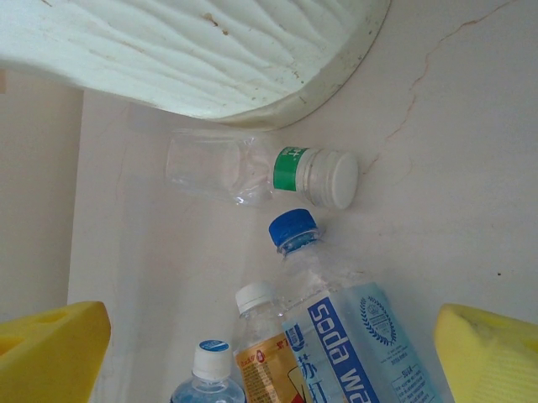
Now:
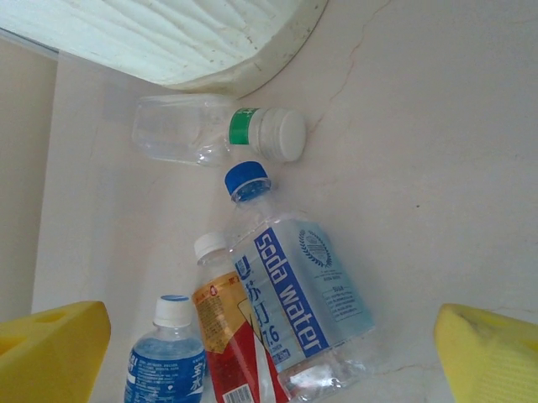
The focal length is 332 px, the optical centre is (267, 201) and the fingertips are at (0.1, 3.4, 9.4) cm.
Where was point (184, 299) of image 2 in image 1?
[224, 347]
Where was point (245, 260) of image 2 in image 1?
[297, 330]
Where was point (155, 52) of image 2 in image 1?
[193, 94]
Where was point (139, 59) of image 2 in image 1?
[176, 100]
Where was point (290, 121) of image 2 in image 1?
[343, 167]
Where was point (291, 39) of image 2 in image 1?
[340, 69]
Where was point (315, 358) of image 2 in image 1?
out of view
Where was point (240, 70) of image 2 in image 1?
[284, 105]
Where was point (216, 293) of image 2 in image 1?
[263, 359]
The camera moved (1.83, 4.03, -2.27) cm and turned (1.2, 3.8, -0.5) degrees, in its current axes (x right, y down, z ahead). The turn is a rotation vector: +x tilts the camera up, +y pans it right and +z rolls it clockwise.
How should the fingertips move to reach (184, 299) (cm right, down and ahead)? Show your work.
Same point in image 1: (224, 347)
Lens distortion: small
Corrected for the turn = (224, 347) rotated by (-1.2, -3.8, 0.5) degrees = (200, 357)
Shift in y = 357 - 299 = 58 px
Pixels from centre = 357 - 201 = 156 px
Depth = (focal length * move down - pixels from centre * move ahead) / shift = (332 * 4.03 - 156 * (-2.27)) / 58 = (1337.96 - (-354.12)) / 58 = 1692.08 / 58 = 29.2 cm
Right of the camera = (x - centre x) * depth / focal length = (184 - 267) * 29.2 / 332 = -7.3 cm
Down from the camera = (y - centre y) * depth / focal length = (299 - 201) * 29.2 / 332 = 8.6 cm
From the fingertips = (right, down, depth) - fingertips = (-7.3, 8.6, 29.2) - (0.1, 3.4, 9.4) = (-7.4, 5.2, 19.8) cm
Would closing now pinch that exact spot? no
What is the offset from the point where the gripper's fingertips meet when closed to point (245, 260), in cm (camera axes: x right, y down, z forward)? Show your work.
Same point in image 1: (297, 330)
Lens distortion: small
Corrected for the turn = (297, 330) rotated by (-1.2, -3.8, 0.5) degrees = (274, 338)
Shift in y = 338 - 260 = 78 px
Pixels from centre = 338 - 201 = 137 px
Depth = (focal length * move down - pixels from centre * move ahead) / shift = (332 * 4.03 - 137 * (-2.27)) / 78 = (1337.96 - (-310.99)) / 78 = 1648.95 / 78 = 21.1 cm
Right of the camera = (x - centre x) * depth / focal length = (245 - 267) * 21.1 / 332 = -1.4 cm
Down from the camera = (y - centre y) * depth / focal length = (260 - 201) * 21.1 / 332 = 3.7 cm
From the fingertips = (right, down, depth) - fingertips = (-1.4, 3.7, 21.1) - (0.1, 3.4, 9.4) = (-1.5, 0.3, 11.7) cm
Would closing now pinch that exact spot? no
